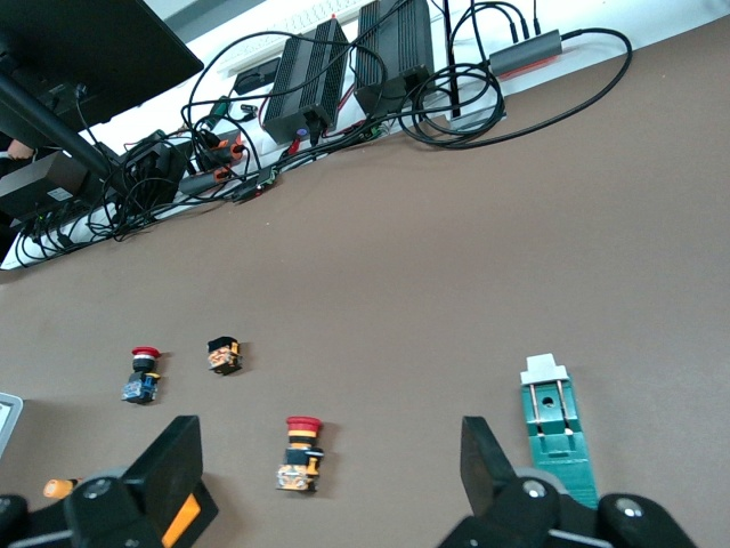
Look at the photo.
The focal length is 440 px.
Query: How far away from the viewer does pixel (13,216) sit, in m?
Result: Approx. 1.051 m.
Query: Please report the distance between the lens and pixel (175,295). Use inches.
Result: Approx. 28.8 in.
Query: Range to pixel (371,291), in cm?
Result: Approx. 55.4 cm.
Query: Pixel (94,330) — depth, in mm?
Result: Approx. 789 mm.
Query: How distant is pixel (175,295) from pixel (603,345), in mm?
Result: Approx. 630 mm.
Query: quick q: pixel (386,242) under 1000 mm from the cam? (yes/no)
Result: Yes.
